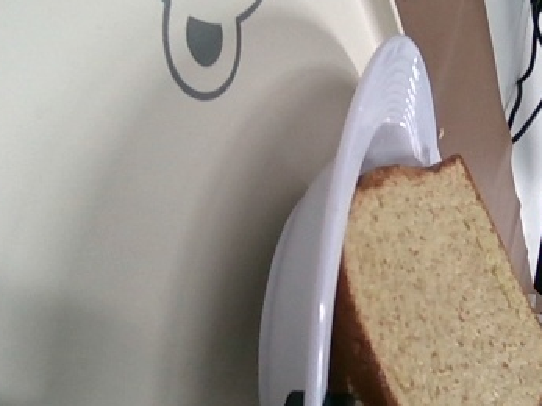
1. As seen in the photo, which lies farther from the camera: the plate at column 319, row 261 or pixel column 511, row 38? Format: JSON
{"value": "pixel column 511, row 38"}
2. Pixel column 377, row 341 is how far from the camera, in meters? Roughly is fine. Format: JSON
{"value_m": 0.18}
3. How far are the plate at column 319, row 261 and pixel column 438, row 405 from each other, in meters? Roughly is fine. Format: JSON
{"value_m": 0.07}
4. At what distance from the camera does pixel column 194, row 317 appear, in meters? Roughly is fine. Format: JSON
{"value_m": 0.18}
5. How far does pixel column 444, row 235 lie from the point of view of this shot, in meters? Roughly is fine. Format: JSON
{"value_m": 0.23}
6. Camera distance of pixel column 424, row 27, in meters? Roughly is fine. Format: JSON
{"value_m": 0.35}
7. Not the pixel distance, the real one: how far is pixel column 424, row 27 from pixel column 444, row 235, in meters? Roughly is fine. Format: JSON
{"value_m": 0.17}
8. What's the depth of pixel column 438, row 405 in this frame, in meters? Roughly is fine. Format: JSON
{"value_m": 0.18}
